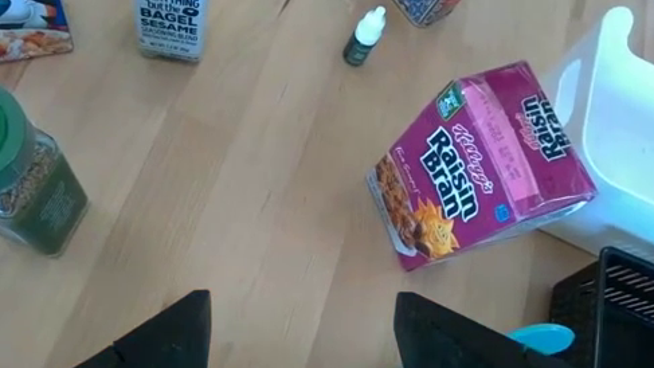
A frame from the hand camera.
Not the length, the width: how wide is the pink raisin-bran box? Measure in centimeters.
7.3 cm.
